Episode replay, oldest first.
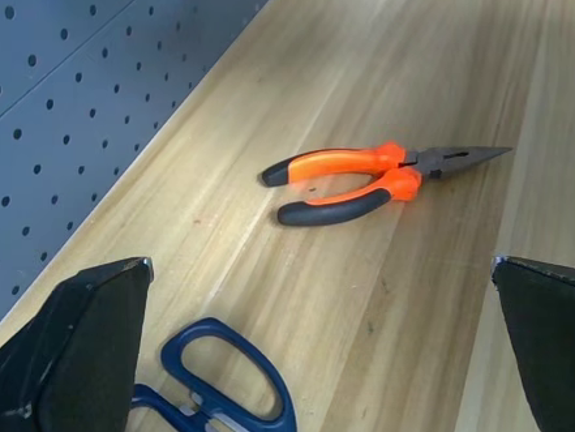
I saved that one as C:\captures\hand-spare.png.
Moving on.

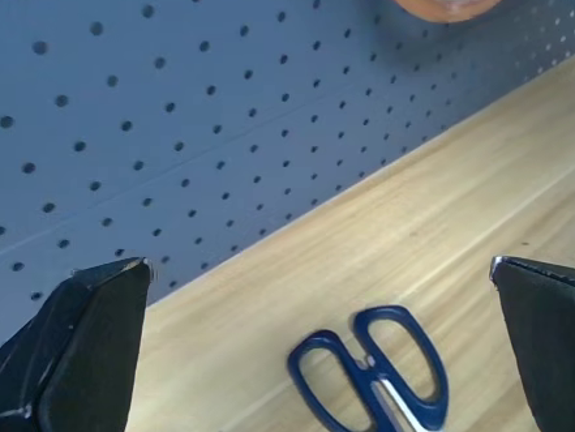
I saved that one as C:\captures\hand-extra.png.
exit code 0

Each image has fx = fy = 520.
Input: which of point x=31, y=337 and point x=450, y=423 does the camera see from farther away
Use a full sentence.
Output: Between point x=31, y=337 and point x=450, y=423, the one lying at greater depth is point x=450, y=423.
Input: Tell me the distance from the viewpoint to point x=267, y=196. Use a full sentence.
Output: The camera is separated from point x=267, y=196 by 34.4 centimeters.
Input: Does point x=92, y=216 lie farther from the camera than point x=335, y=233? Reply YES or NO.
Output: NO.
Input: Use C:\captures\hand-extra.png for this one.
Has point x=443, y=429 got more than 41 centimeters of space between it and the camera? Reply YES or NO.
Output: NO.
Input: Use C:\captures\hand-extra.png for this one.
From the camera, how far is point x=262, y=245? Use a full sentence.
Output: Point x=262, y=245 appears at a camera distance of 36.3 centimeters.
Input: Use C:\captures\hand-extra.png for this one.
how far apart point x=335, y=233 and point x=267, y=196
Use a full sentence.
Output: Taking depth into account, point x=335, y=233 and point x=267, y=196 are 5.9 centimeters apart.
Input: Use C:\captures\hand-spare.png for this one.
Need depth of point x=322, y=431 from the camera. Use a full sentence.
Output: Point x=322, y=431 is at a depth of 23.9 centimeters.
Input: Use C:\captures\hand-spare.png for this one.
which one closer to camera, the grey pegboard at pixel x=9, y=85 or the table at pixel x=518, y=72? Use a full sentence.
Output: Between the grey pegboard at pixel x=9, y=85 and the table at pixel x=518, y=72, the one that comes first in depth is the grey pegboard.
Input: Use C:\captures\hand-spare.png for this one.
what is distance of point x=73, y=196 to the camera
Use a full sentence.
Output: In camera coordinates, point x=73, y=196 has a depth of 29.6 centimeters.
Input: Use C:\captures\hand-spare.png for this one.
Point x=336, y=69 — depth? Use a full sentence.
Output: Point x=336, y=69 sits 40.7 centimeters from the camera.
